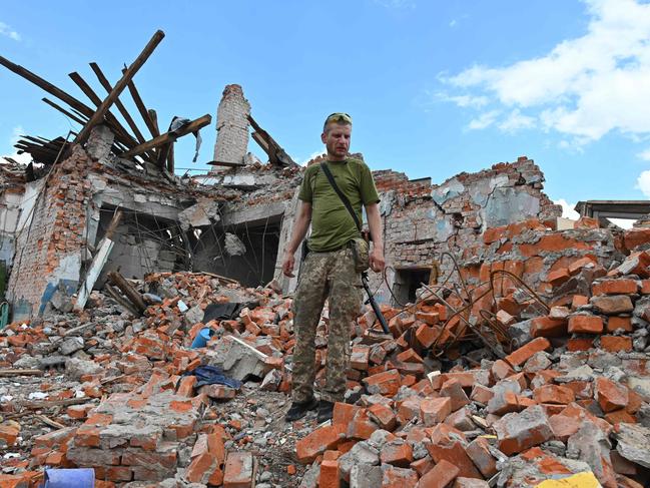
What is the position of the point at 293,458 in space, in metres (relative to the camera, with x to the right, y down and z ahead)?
(-0.15, 1.06, 2.32)

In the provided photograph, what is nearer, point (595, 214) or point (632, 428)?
point (632, 428)

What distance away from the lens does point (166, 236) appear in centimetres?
1205

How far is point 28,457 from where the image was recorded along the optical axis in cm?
263

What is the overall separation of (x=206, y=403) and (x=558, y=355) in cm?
218

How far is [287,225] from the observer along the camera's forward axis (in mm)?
10281

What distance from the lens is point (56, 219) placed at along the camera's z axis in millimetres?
9969

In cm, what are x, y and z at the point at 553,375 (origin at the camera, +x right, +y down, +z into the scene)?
(113, 65, 230)

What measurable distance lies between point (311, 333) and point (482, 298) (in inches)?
55.2

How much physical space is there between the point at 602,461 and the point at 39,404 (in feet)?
12.4

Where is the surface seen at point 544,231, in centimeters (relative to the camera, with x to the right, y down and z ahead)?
(165, -9, 352)

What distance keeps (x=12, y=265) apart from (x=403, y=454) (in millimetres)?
12589

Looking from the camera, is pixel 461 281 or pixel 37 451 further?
pixel 461 281

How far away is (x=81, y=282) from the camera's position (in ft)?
32.9

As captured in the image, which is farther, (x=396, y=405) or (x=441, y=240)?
(x=441, y=240)

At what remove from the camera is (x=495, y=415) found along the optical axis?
206 centimetres

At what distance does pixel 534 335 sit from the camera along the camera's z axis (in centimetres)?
281

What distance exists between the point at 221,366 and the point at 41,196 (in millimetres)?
9496

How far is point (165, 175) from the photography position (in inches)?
468

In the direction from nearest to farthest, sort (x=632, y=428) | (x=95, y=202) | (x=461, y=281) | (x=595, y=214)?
(x=632, y=428) < (x=461, y=281) < (x=595, y=214) < (x=95, y=202)

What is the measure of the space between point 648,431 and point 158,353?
4.93 meters

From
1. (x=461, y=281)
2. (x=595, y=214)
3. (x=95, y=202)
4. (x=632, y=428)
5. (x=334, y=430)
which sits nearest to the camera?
(x=632, y=428)

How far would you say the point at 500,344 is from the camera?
3.12 m
